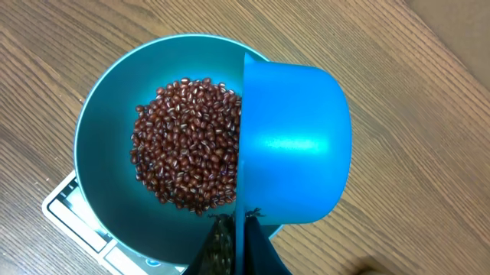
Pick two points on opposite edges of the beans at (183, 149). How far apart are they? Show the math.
Physical size ≈ 11.8 cm
Endpoints: (180, 208), (188, 79)
Apparent size = √((188 - 180)² + (208 - 79)²) = 129 px
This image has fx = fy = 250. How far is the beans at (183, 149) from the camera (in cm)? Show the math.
Depth = focal length × physical size / apparent size = 250 × 11.8 / 129 = 22.9 cm
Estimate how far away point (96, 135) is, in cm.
17.9
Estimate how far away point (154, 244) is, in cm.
17.9
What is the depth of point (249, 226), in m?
0.08
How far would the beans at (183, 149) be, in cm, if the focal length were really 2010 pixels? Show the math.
Depth = focal length × physical size / apparent size = 2010 × 11.8 / 129 = 183.9 cm
